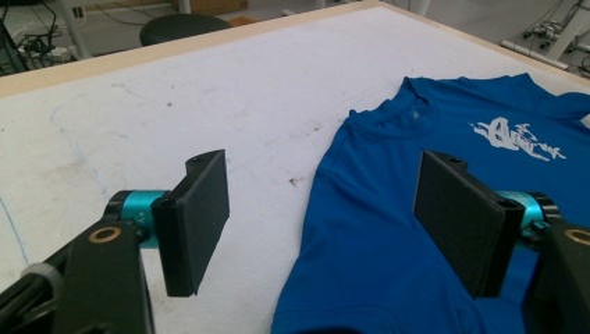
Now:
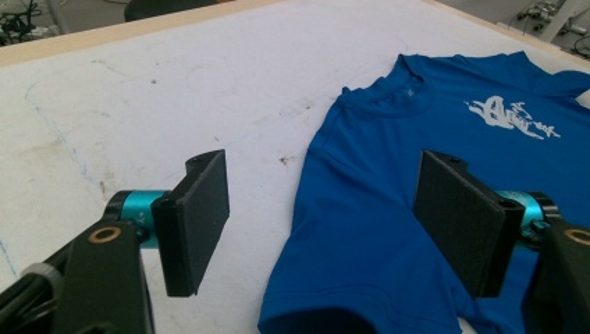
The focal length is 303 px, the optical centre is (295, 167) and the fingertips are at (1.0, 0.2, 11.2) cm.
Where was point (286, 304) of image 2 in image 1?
[295, 323]
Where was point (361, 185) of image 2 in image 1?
[367, 207]
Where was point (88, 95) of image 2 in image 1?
[108, 117]
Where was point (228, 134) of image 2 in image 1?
[240, 155]
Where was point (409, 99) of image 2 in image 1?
[415, 121]
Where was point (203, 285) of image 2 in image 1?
[215, 304]
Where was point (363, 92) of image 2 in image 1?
[370, 114]
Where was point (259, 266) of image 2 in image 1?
[269, 285]
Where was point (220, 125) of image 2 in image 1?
[232, 147]
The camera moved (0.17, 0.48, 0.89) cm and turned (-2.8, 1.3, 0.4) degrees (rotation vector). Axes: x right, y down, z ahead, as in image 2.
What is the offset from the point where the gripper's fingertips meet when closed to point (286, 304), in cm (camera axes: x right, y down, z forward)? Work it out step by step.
In image 1: (295, 323)
Lens distortion: small
Without the rotation = (295, 323) rotated by (2.8, -1.3, -0.4) degrees = (289, 305)
Disparity in x = 289 - 286 = 3 px, too small to triangulate
Depth ≈ 16.6 cm
Right of the camera = (x - centre x) * depth / focal length = (286 - 295) * 16.6 / 303 = -0.5 cm
Down from the camera = (y - centre y) * depth / focal length = (304 - 167) * 16.6 / 303 = 7.5 cm
From the fingertips = (right, down, depth) - fingertips = (-0.5, 7.5, 16.6) - (1.0, 0.2, 11.2) = (-1.5, 7.3, 5.4) cm
Is that point where the fingertips would close? no
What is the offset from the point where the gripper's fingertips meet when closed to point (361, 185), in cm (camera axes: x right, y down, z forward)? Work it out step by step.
In image 1: (367, 207)
Lens distortion: small
Without the rotation = (367, 207) rotated by (2.8, -1.3, -0.4) degrees = (360, 191)
Disparity in y = 191 - 185 = 6 px, too small to triangulate
Depth ≈ 22.3 cm
Right of the camera = (x - centre x) * depth / focal length = (361 - 295) * 22.3 / 303 = 4.9 cm
Down from the camera = (y - centre y) * depth / focal length = (185 - 167) * 22.3 / 303 = 1.3 cm
From the fingertips = (right, down, depth) - fingertips = (4.9, 1.3, 22.3) - (1.0, 0.2, 11.2) = (3.9, 1.1, 11.1) cm
Is that point where the fingertips would close? no
